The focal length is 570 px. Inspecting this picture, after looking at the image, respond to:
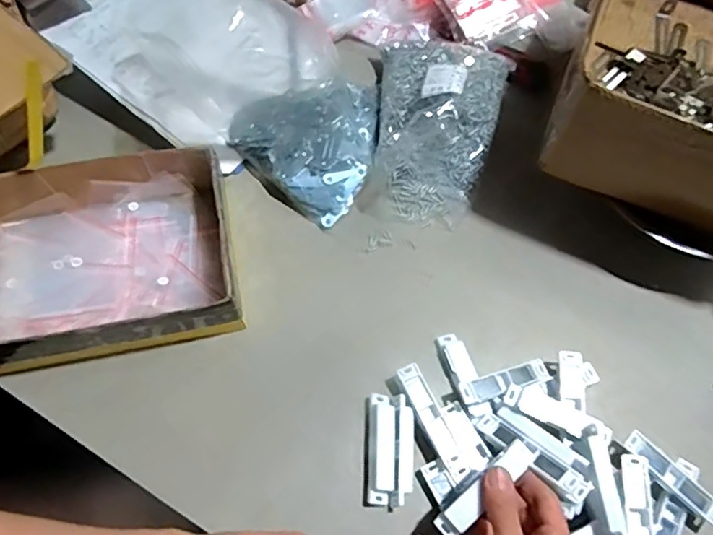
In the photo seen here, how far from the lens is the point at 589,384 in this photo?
0.54 m

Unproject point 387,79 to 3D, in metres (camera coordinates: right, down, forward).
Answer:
(0.035, -0.215, 0.655)

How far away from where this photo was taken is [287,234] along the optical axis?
2.034 feet

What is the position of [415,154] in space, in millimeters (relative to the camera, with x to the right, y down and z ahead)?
(66, -125, 637)

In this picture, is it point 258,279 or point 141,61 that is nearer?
point 258,279

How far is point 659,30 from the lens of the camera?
0.64m

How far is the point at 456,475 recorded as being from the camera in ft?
1.63

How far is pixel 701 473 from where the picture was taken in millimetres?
515

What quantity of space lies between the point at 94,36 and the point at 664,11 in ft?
2.11

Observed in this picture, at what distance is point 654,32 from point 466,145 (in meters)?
0.25

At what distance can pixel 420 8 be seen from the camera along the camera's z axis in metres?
0.72

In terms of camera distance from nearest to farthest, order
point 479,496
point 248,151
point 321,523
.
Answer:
point 479,496, point 321,523, point 248,151

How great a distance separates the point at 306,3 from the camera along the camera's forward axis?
720 millimetres

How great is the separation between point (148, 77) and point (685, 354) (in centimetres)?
63.7

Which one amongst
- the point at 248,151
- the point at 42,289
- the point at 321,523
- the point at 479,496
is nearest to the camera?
the point at 479,496

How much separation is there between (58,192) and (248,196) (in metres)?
0.19

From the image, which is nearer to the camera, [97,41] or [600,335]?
[600,335]

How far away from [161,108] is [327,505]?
1.483ft

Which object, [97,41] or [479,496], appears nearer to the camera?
[479,496]

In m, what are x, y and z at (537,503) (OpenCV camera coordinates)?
(0.143, 0.186, 0.454)

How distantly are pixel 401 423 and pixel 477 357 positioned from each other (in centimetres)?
10.9

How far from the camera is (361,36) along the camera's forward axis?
73.3 cm

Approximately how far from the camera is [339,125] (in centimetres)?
62.9
